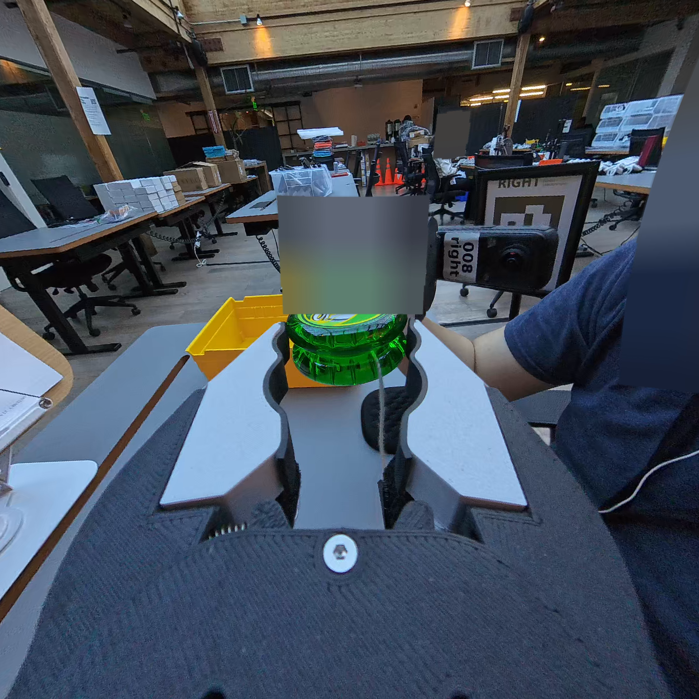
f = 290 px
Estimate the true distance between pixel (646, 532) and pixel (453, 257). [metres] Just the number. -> 0.293
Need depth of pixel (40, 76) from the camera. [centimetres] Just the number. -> 424.3
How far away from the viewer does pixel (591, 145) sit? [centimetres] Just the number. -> 457.5
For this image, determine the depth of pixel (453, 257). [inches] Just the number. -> 9.5
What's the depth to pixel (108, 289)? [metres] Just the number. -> 3.296
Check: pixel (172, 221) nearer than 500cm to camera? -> yes
